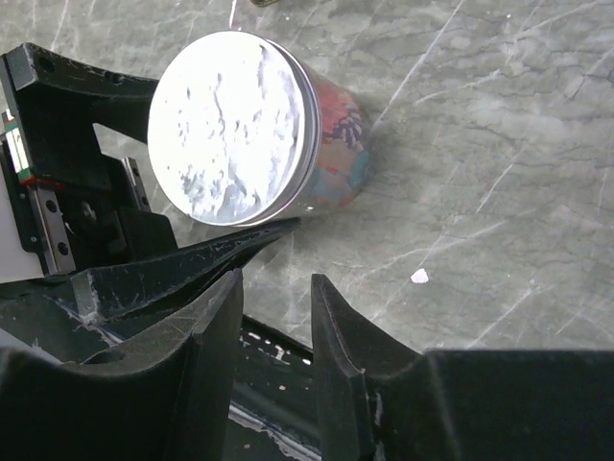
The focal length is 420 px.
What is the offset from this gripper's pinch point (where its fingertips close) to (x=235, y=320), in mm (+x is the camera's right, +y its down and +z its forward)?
(-11, 11, -16)

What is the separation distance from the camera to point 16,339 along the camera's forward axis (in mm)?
415

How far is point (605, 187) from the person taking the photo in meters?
0.21

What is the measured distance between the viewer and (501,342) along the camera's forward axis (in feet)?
0.78

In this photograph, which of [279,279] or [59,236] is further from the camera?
[279,279]

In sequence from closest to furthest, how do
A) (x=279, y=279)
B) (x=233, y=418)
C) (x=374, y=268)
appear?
1. (x=374, y=268)
2. (x=279, y=279)
3. (x=233, y=418)

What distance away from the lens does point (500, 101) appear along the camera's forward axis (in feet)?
0.74

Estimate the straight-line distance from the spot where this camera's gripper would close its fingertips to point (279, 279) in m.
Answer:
0.14

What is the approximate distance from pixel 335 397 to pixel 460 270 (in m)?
0.20

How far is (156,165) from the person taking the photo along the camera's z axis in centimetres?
19.4

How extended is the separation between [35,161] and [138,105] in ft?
0.21

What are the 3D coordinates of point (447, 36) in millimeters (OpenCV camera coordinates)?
(78, -108, 233)

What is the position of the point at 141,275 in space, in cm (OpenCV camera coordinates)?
(-7.3, 2.0, 18.1)

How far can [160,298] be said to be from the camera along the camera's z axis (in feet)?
0.61

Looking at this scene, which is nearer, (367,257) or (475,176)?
(475,176)

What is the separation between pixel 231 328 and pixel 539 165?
0.19 meters

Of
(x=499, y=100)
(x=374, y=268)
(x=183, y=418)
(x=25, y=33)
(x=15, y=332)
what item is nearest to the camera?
(x=183, y=418)

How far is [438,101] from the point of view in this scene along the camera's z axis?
0.24 m

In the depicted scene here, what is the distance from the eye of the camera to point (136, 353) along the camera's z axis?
7.4cm

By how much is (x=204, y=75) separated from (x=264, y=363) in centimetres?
20.5

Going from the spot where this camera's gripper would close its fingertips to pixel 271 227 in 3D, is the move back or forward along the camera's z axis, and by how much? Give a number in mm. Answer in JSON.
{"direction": "forward", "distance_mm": 79}

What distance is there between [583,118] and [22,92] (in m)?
0.27

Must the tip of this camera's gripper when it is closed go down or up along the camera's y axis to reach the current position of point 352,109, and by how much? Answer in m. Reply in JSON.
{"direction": "up", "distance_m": 0.084}

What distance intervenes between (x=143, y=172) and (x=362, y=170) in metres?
0.18

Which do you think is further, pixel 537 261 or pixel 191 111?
pixel 537 261

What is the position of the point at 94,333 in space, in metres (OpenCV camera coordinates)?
(-0.190, 0.092, 0.363)

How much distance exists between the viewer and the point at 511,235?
231mm
